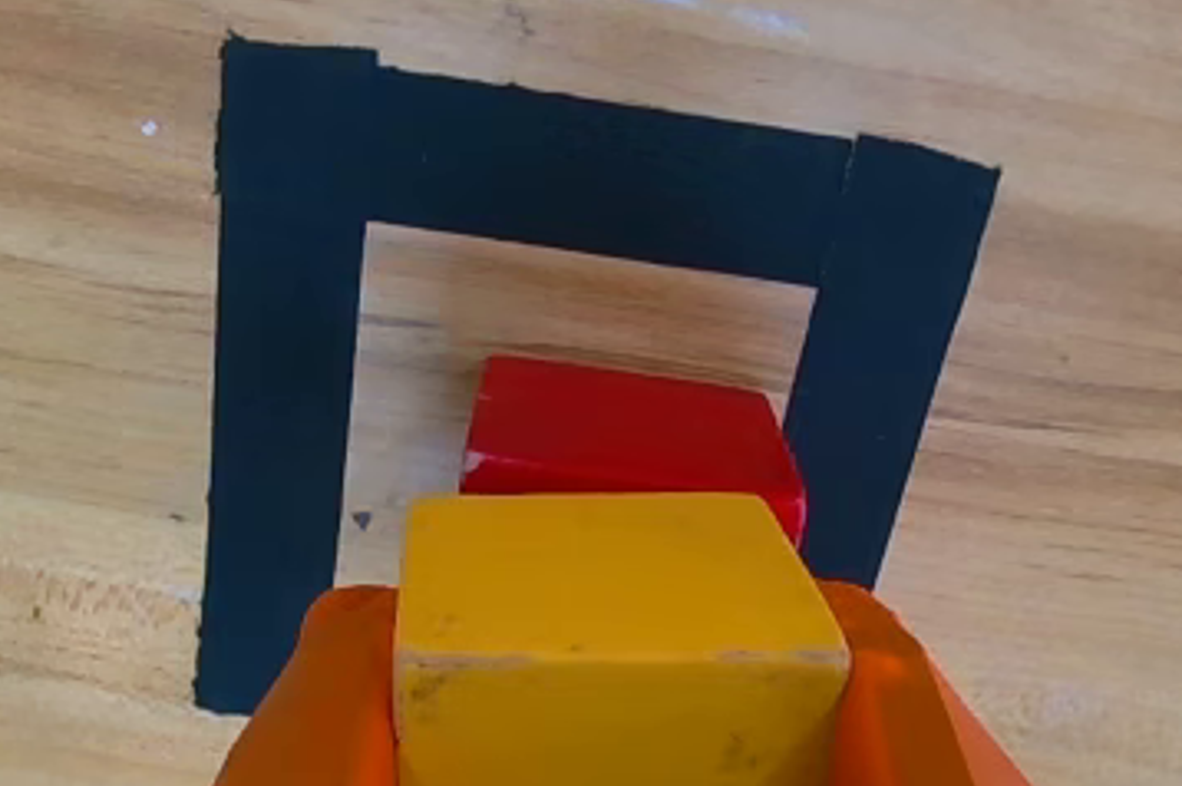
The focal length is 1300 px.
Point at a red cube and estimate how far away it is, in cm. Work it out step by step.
Pixel: (632, 447)
Endpoints: (470, 419), (796, 471)
Size in the image = √((796 − 470)² + (471 − 419)²) = 330 px
Real size ≈ 4.0 cm
Distance = focal length × real size ÷ size in the image = 1300 × 4.0 ÷ 330 = 15.8 cm
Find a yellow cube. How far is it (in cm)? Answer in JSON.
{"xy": [619, 665], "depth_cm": 11.9}
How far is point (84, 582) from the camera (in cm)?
20.2
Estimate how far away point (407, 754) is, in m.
0.123
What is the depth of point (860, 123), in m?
0.168
